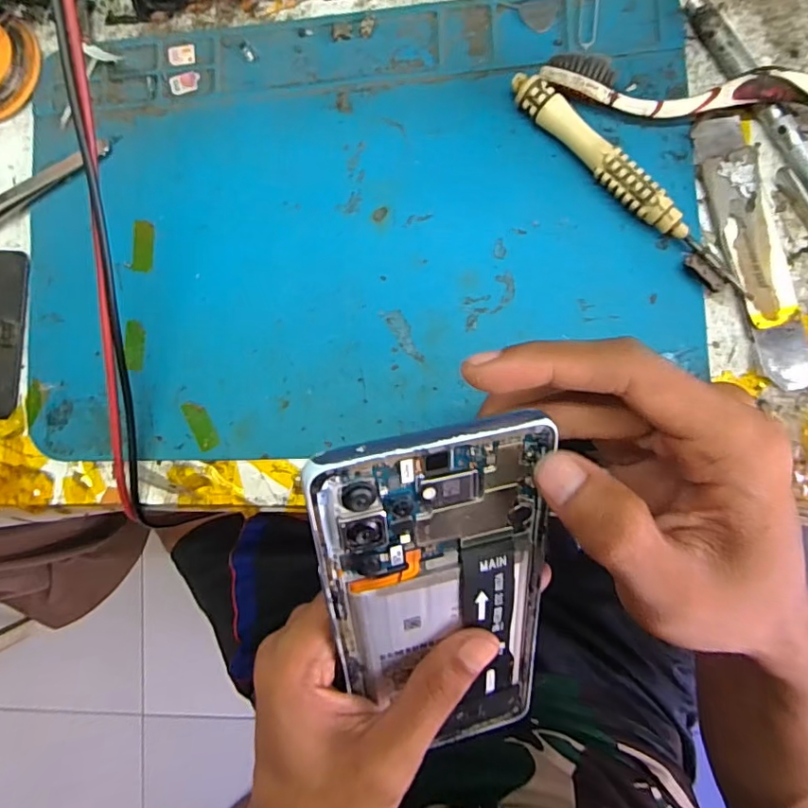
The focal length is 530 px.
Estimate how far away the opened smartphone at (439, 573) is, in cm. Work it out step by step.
Edges: (437, 429), (437, 747)
True size across the view: about 11.0 cm
Size in the image = 747 - 429 = 318 px
Distance from the camera = focal length * true size / size in the image = 530 * 11.0 / 318 = 18.3 cm
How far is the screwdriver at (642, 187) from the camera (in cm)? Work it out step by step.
Edges: (513, 81), (747, 294)
True size across the view: about 12.8 cm
Size in the image = sqrt((747 - 513)^2 + (294 - 81)^2) = 316 px
Distance from the camera = focal length * true size / size in the image = 530 * 12.8 / 316 = 21.5 cm
